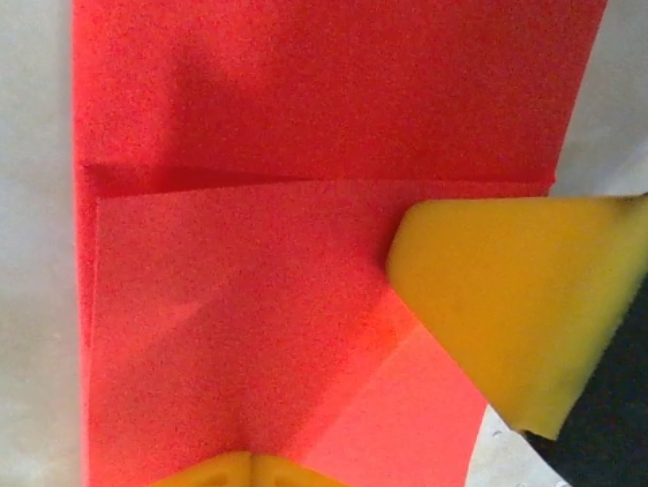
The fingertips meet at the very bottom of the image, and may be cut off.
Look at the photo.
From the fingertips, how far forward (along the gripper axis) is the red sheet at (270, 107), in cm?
1.0
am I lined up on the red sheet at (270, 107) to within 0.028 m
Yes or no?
no
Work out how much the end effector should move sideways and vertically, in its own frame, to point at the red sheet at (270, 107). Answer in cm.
right 0.2 and up 6.2
